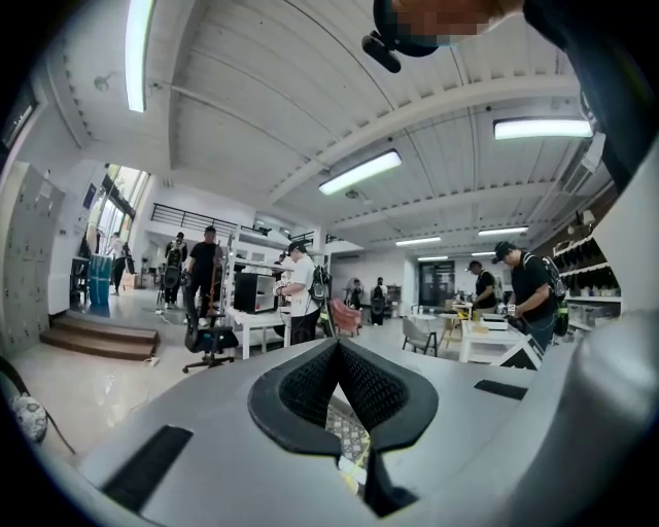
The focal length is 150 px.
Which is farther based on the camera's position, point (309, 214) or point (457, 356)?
point (309, 214)

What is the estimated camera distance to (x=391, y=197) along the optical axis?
2.664 meters

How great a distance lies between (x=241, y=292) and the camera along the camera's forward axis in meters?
1.645

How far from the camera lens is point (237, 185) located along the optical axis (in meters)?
2.441

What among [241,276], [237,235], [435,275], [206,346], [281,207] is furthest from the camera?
[435,275]

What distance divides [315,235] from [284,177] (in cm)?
165.9

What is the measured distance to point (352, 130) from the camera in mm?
1408

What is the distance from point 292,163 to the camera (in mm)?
1989

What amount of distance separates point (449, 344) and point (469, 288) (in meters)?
3.411

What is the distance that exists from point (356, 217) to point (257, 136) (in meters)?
2.676

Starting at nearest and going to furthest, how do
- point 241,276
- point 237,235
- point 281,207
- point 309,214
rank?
point 241,276
point 237,235
point 281,207
point 309,214

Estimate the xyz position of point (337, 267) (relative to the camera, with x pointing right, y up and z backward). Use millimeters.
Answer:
(175, -185, -6140)

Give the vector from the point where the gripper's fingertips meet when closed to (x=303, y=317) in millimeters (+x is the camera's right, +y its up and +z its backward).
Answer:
(-316, -523, -1443)

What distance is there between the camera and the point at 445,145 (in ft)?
4.446

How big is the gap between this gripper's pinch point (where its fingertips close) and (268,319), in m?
1.701

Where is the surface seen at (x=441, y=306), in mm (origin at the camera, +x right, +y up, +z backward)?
(4034, -1635, -4996)

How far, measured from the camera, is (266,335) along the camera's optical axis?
90.99 inches

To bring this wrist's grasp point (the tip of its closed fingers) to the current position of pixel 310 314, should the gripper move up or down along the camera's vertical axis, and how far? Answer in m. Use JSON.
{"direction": "down", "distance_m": 0.495}

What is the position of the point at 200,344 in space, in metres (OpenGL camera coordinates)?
(-1.332, -0.825, -1.173)

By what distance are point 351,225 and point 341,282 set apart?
2.787 m

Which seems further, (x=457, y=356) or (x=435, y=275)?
(x=435, y=275)

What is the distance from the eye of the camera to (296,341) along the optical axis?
1559mm

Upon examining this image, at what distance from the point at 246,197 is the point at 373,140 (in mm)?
2413

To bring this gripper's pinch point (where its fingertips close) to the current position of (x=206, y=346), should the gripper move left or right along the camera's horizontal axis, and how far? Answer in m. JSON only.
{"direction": "left", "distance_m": 1.293}

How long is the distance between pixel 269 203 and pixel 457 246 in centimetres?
611.4

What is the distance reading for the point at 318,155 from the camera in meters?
1.810

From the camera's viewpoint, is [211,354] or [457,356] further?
[457,356]
